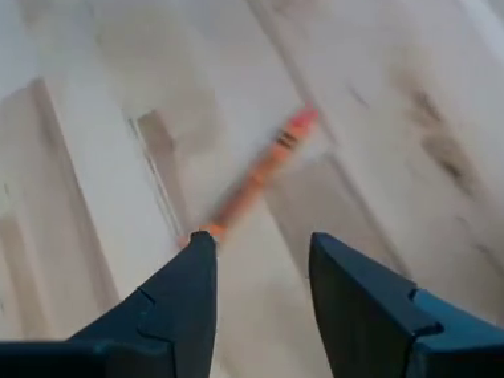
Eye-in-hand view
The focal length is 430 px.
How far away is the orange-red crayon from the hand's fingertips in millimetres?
111
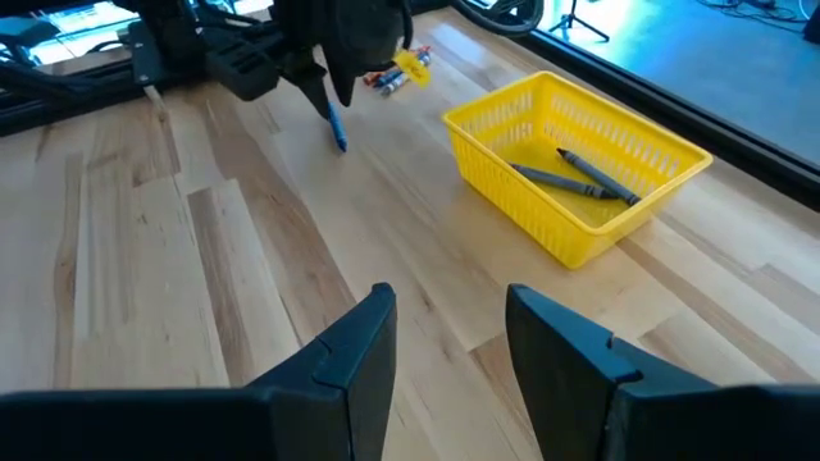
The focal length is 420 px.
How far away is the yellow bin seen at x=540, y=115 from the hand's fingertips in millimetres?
297
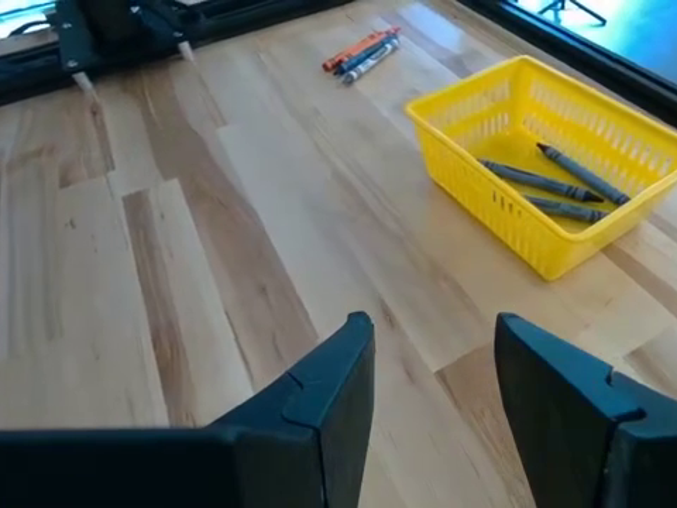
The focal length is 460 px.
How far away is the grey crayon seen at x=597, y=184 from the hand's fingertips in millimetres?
250
